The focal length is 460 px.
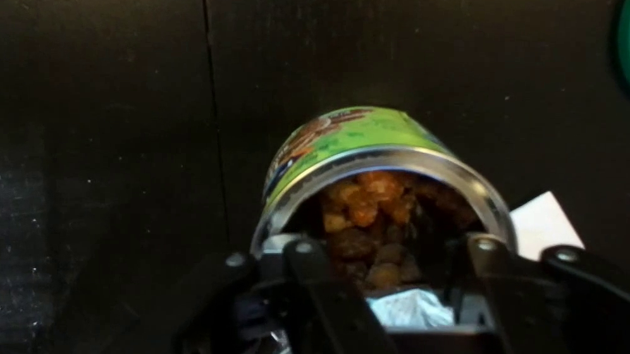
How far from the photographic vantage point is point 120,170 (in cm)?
20.3

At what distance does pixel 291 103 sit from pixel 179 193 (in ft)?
0.21

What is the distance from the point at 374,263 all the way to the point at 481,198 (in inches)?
1.77

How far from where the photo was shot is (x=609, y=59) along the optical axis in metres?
0.19

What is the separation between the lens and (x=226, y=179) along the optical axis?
0.21 m

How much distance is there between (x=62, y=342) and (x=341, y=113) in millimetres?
186

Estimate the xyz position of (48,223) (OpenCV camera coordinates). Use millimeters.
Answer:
(-125, 22, 211)

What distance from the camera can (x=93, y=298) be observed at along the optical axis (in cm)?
22.6

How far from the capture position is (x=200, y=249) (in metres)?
0.22

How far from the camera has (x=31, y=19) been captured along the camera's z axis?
0.589ft

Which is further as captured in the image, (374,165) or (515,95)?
(515,95)

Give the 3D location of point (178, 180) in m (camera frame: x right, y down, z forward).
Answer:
(-0.062, 0.002, 0.206)

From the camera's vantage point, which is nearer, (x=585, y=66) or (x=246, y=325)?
(x=246, y=325)

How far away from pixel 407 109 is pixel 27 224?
182 millimetres

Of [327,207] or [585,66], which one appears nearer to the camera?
[327,207]

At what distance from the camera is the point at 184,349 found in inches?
3.55

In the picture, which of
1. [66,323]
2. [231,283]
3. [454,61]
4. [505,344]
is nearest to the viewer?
[505,344]

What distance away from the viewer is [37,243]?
0.702 ft

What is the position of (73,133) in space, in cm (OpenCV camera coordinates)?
(-10.5, -1.9, 19.6)

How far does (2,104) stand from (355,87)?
151 mm

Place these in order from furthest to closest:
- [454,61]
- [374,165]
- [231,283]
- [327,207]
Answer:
[454,61]
[327,207]
[374,165]
[231,283]

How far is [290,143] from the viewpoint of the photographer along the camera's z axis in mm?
191
